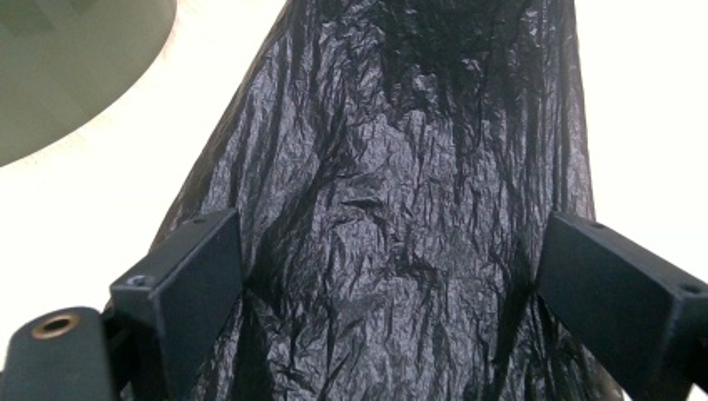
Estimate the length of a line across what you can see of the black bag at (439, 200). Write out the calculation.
True size ~ 12.2 cm
Opposite edges: (174, 200), (591, 200)
Apparent size = 591 - 174 = 417 px
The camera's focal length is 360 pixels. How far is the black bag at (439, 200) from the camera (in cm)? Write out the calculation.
Depth = focal length * true size / apparent size = 360 * 12.2 / 417 = 10.5 cm
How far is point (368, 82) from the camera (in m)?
0.127
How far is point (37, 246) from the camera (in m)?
0.106
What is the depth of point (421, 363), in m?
0.079
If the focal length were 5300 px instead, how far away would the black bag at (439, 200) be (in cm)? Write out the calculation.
Depth = focal length * true size / apparent size = 5300 * 12.2 / 417 = 155.1 cm
